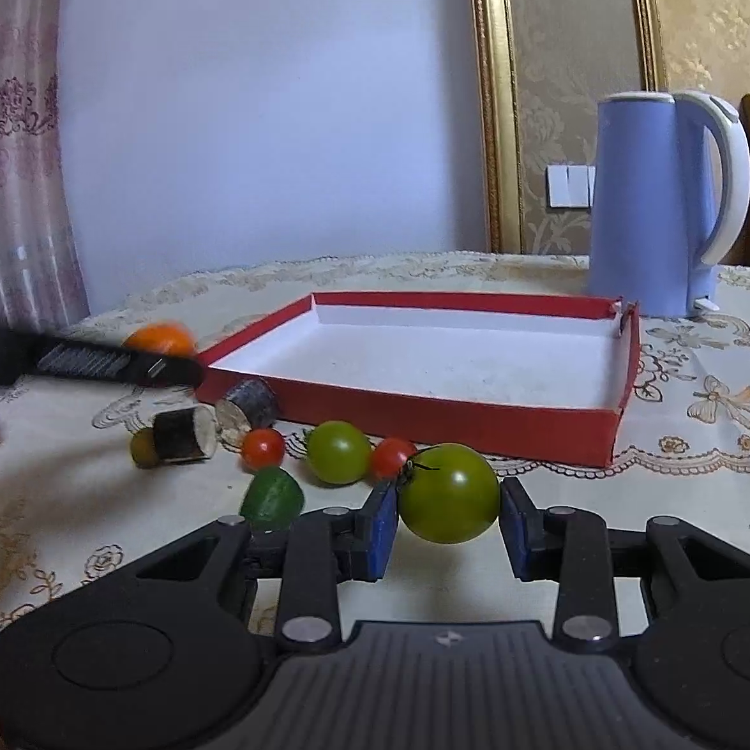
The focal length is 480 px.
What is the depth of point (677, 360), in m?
0.351
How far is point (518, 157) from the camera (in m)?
0.919
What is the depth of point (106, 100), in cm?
92.5
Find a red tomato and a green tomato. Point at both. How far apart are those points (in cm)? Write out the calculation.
Red tomato: at (263, 449), depth: about 25.6 cm
Green tomato: at (447, 497), depth: about 13.0 cm
Offset in the image plane: about 10.5 cm
Depth offset = 25.6 - 13.0 = 12.6 cm
Total distance = sqrt(offset in the image plane^2 + depth offset^2) = sqrt(10.5^2 + 12.6^2) = 16.4 cm
